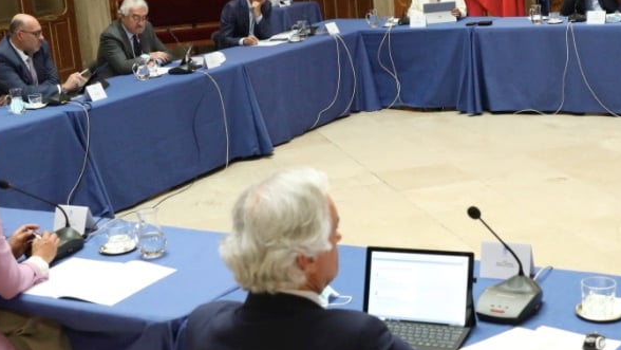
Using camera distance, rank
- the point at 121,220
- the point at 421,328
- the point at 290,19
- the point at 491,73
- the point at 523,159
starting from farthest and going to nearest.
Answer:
the point at 290,19 > the point at 491,73 > the point at 523,159 > the point at 121,220 > the point at 421,328

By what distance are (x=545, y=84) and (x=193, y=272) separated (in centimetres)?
486

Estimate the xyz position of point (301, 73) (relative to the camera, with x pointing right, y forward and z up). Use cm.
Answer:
(-6, 732, 70)

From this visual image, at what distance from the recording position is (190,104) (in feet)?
20.8

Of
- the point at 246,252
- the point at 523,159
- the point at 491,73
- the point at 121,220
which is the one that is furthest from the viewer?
the point at 491,73

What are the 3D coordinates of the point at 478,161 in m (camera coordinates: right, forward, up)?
(1.01, 6.37, 0.08)

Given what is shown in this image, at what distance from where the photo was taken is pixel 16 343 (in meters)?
3.04

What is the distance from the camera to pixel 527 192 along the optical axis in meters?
5.66

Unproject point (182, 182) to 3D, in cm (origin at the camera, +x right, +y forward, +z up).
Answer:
(-76, 635, -4)

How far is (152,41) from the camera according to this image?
7.14 m

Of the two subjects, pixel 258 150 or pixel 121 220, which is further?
pixel 258 150

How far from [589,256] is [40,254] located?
2504 mm

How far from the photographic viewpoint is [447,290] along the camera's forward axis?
250 cm

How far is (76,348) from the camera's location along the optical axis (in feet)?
9.83

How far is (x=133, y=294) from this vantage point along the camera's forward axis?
113 inches

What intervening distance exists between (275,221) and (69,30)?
8863mm

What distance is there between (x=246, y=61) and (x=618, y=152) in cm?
235

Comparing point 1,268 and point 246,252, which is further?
point 1,268

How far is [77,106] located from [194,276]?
2.93m

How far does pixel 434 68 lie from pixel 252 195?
19.2ft

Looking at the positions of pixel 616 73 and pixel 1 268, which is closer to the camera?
pixel 1 268

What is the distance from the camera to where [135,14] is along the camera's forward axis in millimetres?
6735

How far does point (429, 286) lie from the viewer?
8.28 ft
